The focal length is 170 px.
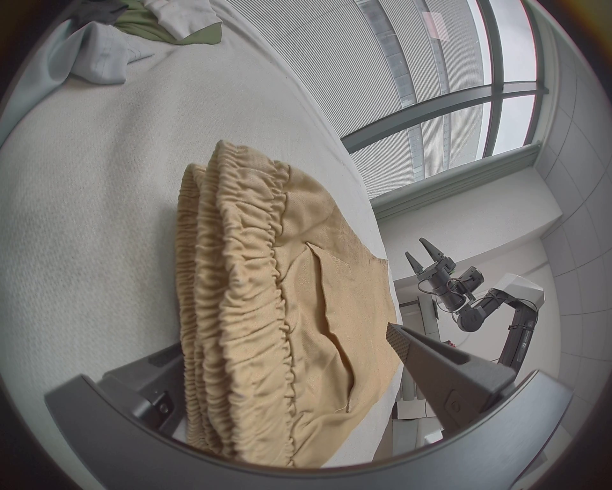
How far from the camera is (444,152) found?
1167 millimetres

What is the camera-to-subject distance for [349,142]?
116.4cm

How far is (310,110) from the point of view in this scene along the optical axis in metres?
0.42

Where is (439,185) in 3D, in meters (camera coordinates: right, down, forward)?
(1.434, -0.634, 1.403)

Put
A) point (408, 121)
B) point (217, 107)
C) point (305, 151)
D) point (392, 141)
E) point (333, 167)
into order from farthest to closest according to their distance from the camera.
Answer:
1. point (392, 141)
2. point (408, 121)
3. point (333, 167)
4. point (305, 151)
5. point (217, 107)

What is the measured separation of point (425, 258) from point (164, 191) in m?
2.09

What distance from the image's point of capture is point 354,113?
1.00m

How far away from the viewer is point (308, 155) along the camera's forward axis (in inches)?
9.96

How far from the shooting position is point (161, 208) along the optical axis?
0.198 feet

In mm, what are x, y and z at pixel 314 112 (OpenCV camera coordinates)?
(32, -453, 470)

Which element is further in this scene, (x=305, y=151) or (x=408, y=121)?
(x=408, y=121)

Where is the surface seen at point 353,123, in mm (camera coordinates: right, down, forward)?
(377, -952, 1081)

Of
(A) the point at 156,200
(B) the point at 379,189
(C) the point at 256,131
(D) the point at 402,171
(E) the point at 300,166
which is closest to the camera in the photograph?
(A) the point at 156,200

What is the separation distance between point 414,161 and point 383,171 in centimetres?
32.9

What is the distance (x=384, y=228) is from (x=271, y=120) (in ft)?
6.55

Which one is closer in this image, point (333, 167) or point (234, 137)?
point (234, 137)

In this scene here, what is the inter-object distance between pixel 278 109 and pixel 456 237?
82.92 inches

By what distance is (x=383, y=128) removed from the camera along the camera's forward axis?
40.26 inches

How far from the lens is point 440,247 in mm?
1516

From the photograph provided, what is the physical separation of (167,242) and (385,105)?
1519 mm

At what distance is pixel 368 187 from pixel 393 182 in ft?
0.90

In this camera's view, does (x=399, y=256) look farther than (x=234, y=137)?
Yes

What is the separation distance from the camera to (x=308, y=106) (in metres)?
0.41
